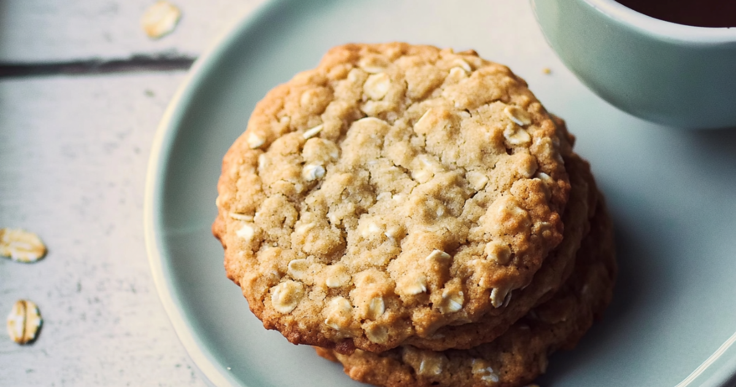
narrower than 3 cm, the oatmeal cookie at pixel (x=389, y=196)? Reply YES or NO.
NO

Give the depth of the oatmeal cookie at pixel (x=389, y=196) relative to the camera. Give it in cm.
23.8 cm

